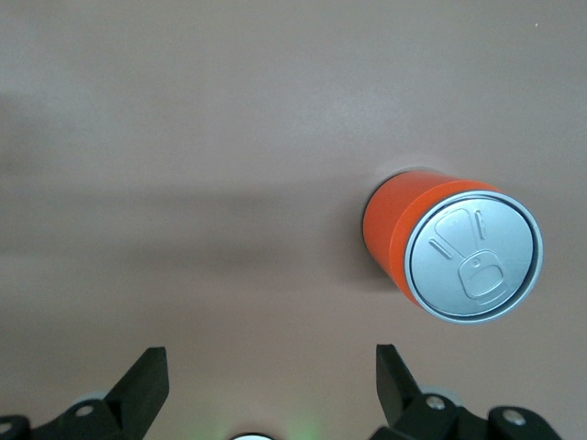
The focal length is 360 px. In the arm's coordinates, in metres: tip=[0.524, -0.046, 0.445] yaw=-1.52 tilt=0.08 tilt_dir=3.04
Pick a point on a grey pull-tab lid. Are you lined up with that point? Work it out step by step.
Grey pull-tab lid: at (476, 258)
Going straight down, the gripper lands at: (289, 205)
Gap right in the picture ≈ 0.222 m
Gap up in the picture ≈ -0.036 m
Picture right, in the arm's axes = (cos(yaw), sin(yaw)) = (cos(-1.52), sin(-1.52)) = (0.051, -0.999)
Picture up, in the arm's axes = (-sin(yaw), cos(yaw)) = (0.999, 0.051)
Move = gap right × picture right + gap up × picture up = 0.222 × (0.051, -0.999) + (-0.036) × (0.999, 0.051) = (-0.025, -0.224) m
New position = tip + move = (0.524, -0.046) + (-0.025, -0.224) = (0.499, -0.270) m
Distance to move = √((-0.025)² + (-0.224)²) = 0.225 m
Lined up (within 0.02 m)? 0.225 ≥ 0.02, so no
